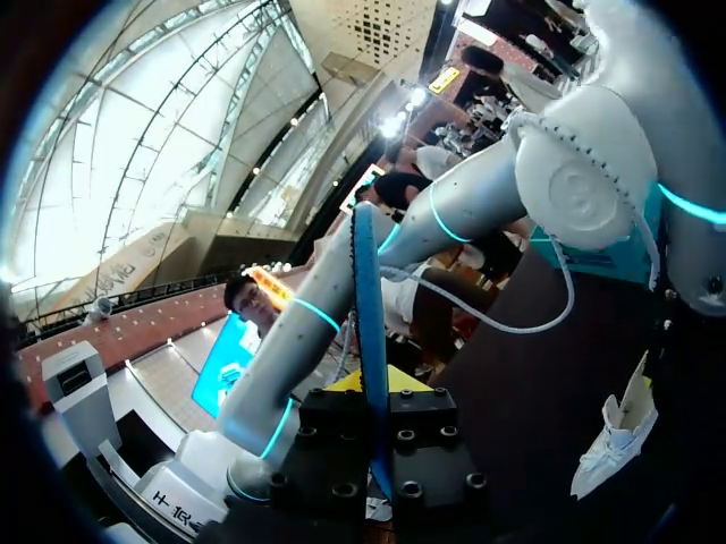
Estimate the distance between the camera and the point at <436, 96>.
About 4.60m from the camera.

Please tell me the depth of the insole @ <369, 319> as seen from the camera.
It's roughly 0.08m from the lens.

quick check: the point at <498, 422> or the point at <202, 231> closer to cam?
The point at <498, 422> is nearer the lens.

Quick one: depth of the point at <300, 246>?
Looks like 7.54m.

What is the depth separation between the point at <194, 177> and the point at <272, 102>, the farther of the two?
0.51m, approximately.

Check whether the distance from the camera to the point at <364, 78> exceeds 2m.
Yes

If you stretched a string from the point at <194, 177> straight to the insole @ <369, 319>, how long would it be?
Straight line: 5.10m.

